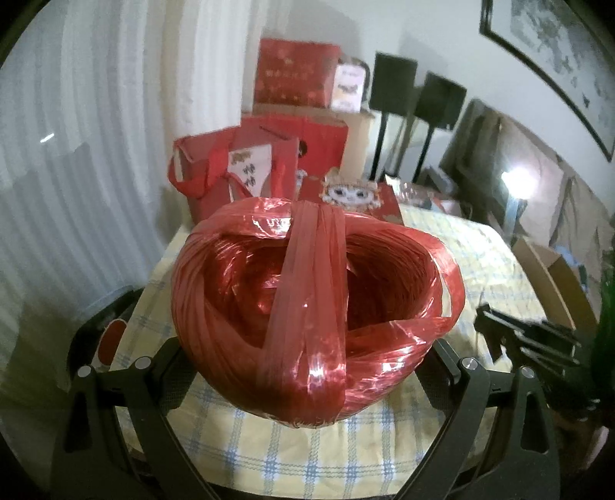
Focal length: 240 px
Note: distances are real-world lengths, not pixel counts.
(1) Please give distance of point (356, 99) from point (326, 149).
Solution: 226 mm
(2) How far is point (356, 99) from where the picture was taken?
Solution: 641 mm
(3) Relative to the camera, is point (442, 346) nearer than point (230, 58)?
Solution: yes
(4) Camera-wise, point (466, 355) or point (214, 413), which is closer?
Solution: point (214, 413)
(5) If you measured straight from point (466, 355) to point (421, 103) with a ruler, what would you get?
Solution: 961 mm
(6) Point (326, 149) — depth?
Solution: 621 mm
(7) How far off is point (421, 103) from whoever took this picture?
Solution: 763 mm
